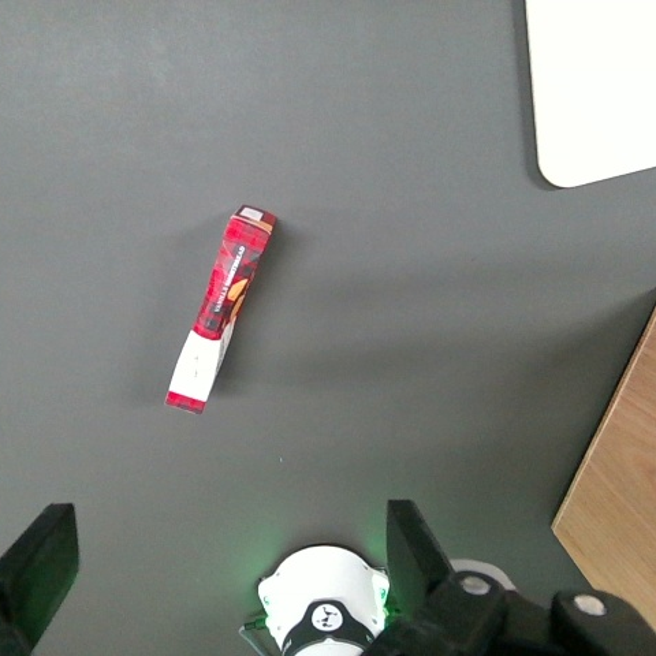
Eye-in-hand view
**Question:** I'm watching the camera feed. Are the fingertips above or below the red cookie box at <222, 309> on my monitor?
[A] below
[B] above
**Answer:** [A] below

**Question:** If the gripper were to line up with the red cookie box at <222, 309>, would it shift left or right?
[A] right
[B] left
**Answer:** [B] left

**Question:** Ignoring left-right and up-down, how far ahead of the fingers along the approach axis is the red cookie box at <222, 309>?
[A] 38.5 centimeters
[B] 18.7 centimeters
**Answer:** [A] 38.5 centimeters

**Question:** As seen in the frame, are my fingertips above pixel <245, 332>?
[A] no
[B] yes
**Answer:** [A] no

